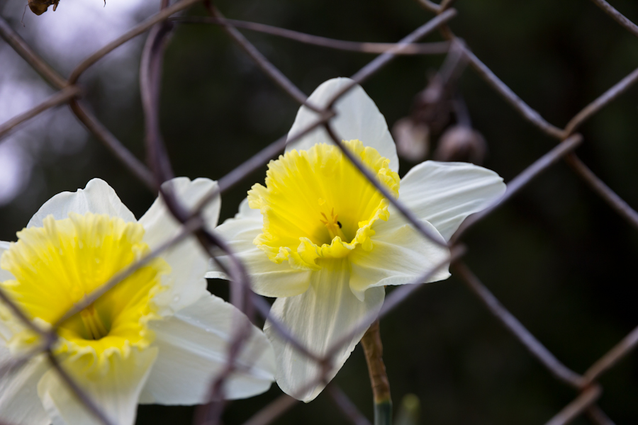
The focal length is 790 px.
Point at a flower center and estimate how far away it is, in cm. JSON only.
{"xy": [320, 204], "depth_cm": 21.9}
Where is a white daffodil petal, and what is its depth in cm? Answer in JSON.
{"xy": [319, 328], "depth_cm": 20.4}
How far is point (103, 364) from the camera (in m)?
0.183
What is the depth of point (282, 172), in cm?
21.6
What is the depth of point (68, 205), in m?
0.204
